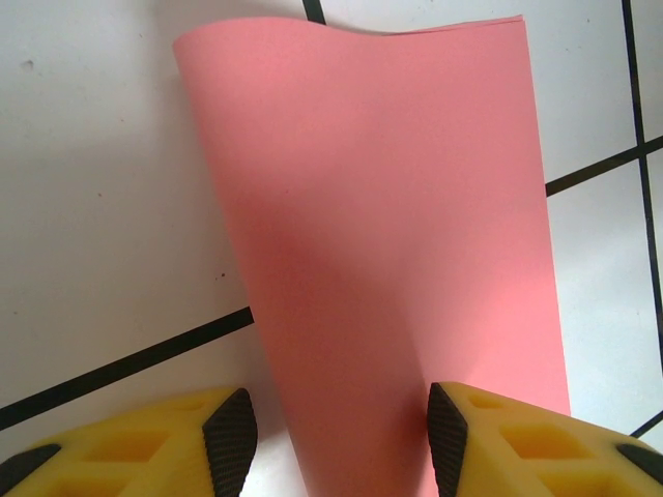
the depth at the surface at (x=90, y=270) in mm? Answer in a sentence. The camera sees the surface at (x=90, y=270) at a depth of 77 mm.
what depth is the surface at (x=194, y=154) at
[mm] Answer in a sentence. The camera sees the surface at (x=194, y=154) at a depth of 81 mm.
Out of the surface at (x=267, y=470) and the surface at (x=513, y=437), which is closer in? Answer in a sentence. Of the two, the surface at (x=267, y=470) and the surface at (x=513, y=437), the one nearest the camera is the surface at (x=513, y=437).
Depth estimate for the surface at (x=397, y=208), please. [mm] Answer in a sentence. From the lens, the surface at (x=397, y=208) is about 96 mm away.
